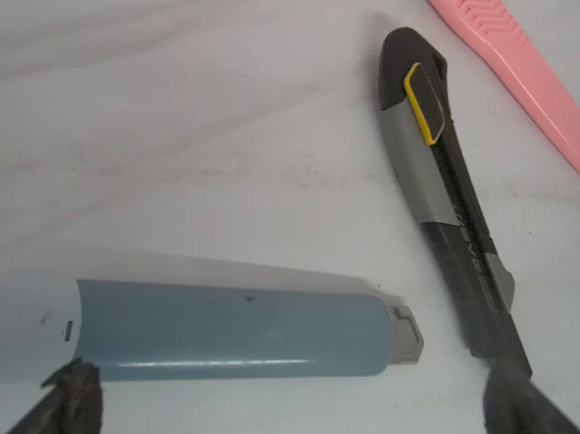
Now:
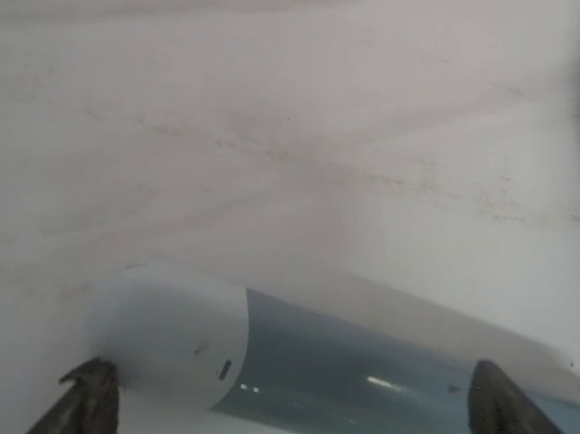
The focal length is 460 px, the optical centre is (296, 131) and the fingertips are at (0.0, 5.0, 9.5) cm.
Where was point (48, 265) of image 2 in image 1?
out of view
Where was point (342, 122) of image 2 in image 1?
[163, 136]
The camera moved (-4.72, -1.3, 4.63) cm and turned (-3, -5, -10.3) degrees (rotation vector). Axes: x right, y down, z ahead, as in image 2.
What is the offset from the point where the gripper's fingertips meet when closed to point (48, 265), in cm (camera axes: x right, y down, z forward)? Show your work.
Same point in image 1: out of view, so can't triangulate
Depth ≈ 10.3 cm
Right of the camera ≈ -5.5 cm
Down from the camera ≈ 2.8 cm
From the fingertips = (right, down, depth) - fingertips = (-5.5, 2.8, 10.3) - (0.0, 5.0, 9.5) = (-5.5, -2.2, 0.8) cm
Between the fingers? no
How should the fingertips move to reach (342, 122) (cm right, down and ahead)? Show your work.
Same point in image 1: (163, 136)
Lens distortion: small
Corrected for the turn = (163, 136) rotated by (3, 5, 10.3) degrees = (208, 92)
Parallax in x = 208 - 342 = -134 px
Pixels from centre = 208 - 296 = -88 px
Depth = (focal length · move right - pixels from centre · move ahead) / parallax = (460 · (-4.72) - (-88) · 4.63) / (-134) = (-2171.2 - (-407.44)) / (-134) = -1763.76 / (-134) = 13.2 cm
Right of the camera = (x - centre x) · depth / focal length = (342 - 296) · 13.2 / 460 = 1.3 cm
Down from the camera = (y - centre y) · depth / focal length = (122 - 131) · 13.2 / 460 = -0.3 cm
From the fingertips = (right, down, depth) - fingertips = (1.3, -0.3, 13.2) - (0.0, 5.0, 9.5) = (1.3, -5.3, 3.7) cm
Between the fingers? no
